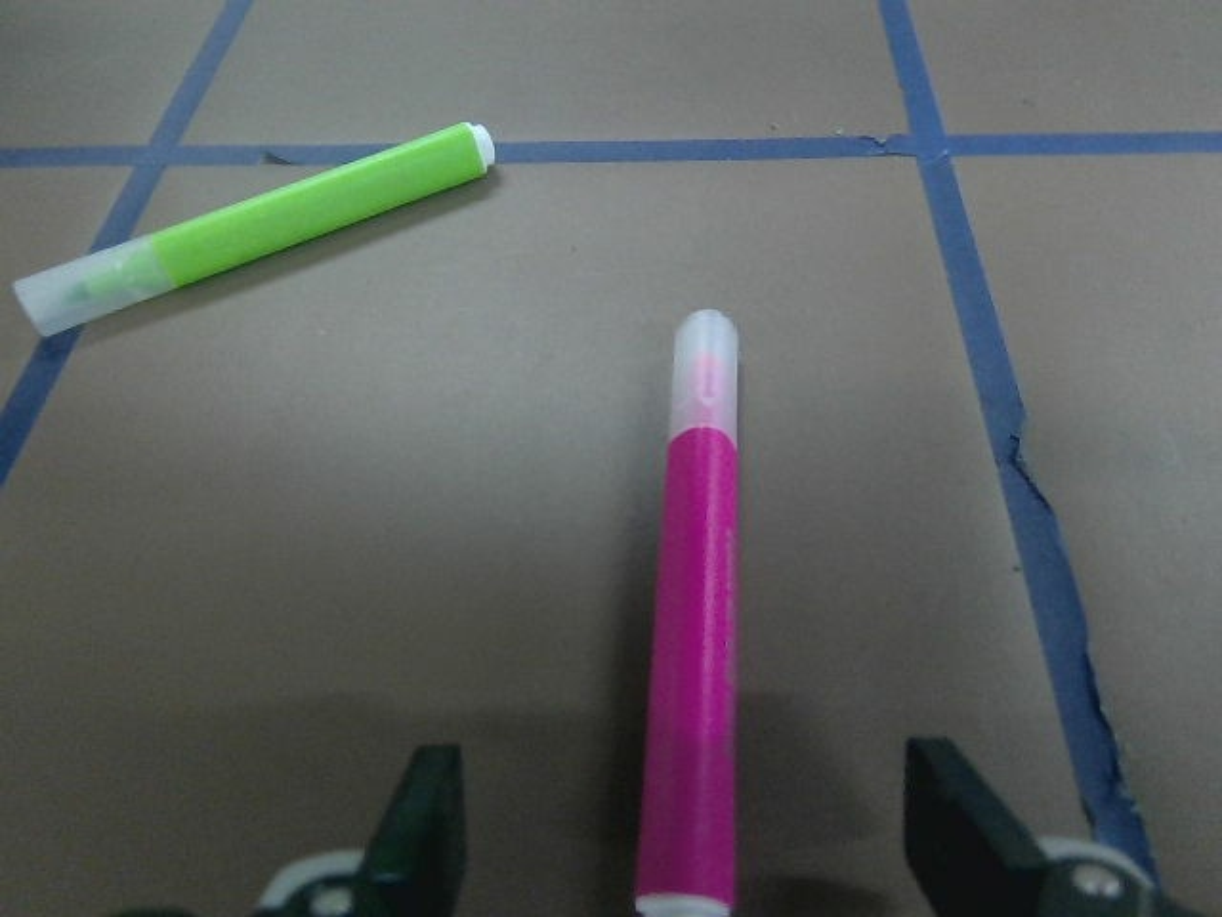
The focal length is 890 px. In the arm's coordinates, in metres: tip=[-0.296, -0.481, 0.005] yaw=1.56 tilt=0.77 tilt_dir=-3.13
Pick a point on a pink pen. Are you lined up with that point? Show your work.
Pink pen: at (684, 858)
Where the gripper would land, going straight down: (680, 778)
Gap right in the image ~ -0.001 m
Gap up in the image ~ -0.016 m
Image right, in the arm's axes = (cos(yaw), sin(yaw)) = (cos(1.56), sin(1.56)) = (0.011, 1.000)
Image up, in the arm's axes = (-sin(yaw), cos(yaw)) = (-1.000, 0.011)
Move = gap right * image right + gap up * image up = -0.001 * (0.011, 1.000) + (-0.016) * (-1.000, 0.011) = (0.016, -0.001) m
Goal = tip + move = (-0.296, -0.481) + (0.016, -0.001) = (-0.280, -0.482) m
Length of the move = sqrt(0.016**2 + (-0.001)**2) = 0.016 m
Lined up (within 0.02 m)? 0.016 < 0.02, so yes
